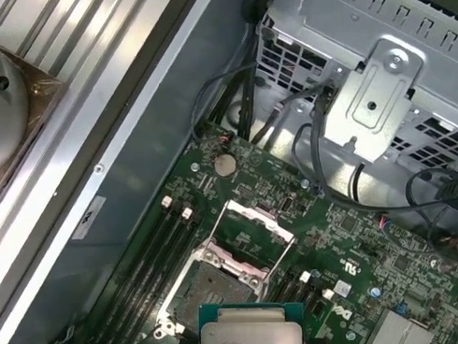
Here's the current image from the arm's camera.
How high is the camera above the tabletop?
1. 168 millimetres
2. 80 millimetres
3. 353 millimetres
3
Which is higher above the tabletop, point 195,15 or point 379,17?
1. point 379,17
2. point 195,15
2
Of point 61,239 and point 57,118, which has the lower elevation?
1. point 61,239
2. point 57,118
2
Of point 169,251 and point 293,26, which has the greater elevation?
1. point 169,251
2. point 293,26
2
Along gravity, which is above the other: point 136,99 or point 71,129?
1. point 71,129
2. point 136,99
2
